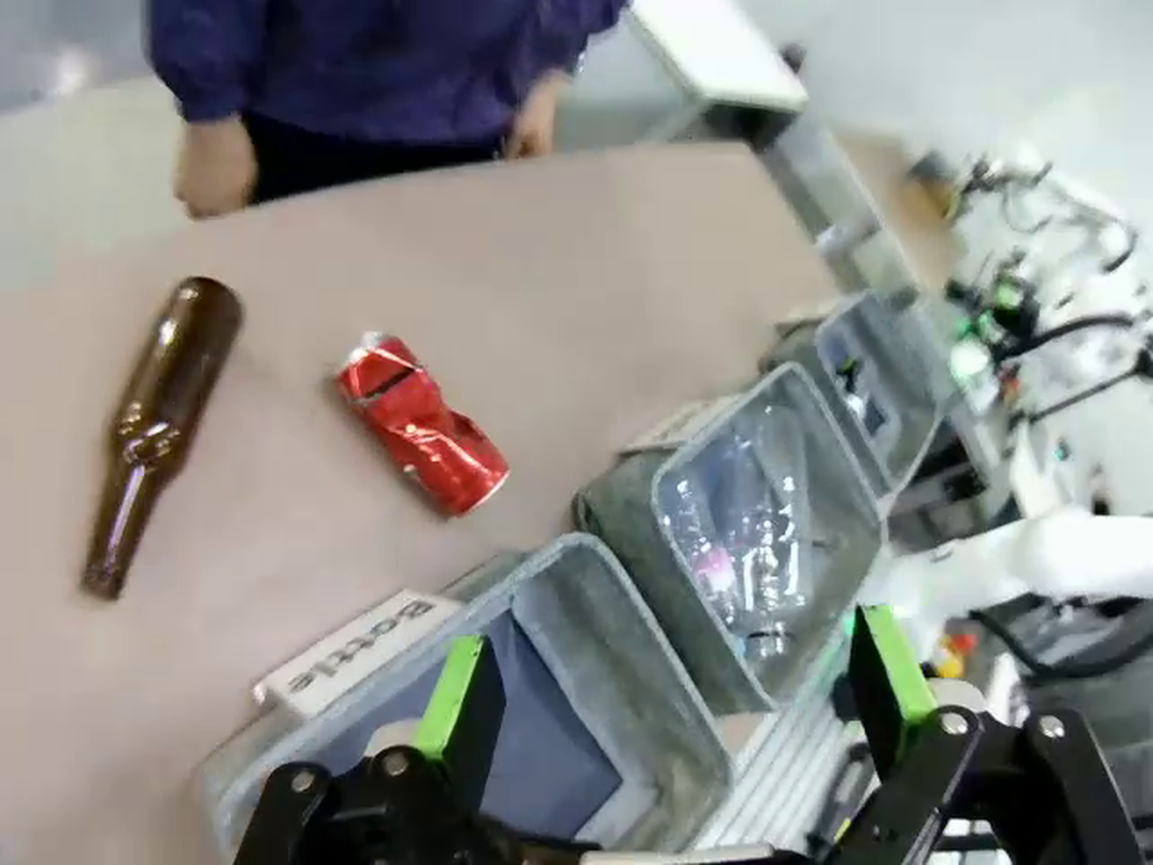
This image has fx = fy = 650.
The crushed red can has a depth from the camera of 41.0 cm.
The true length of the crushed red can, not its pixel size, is 13.1 cm.
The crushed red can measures 5.0 cm across.
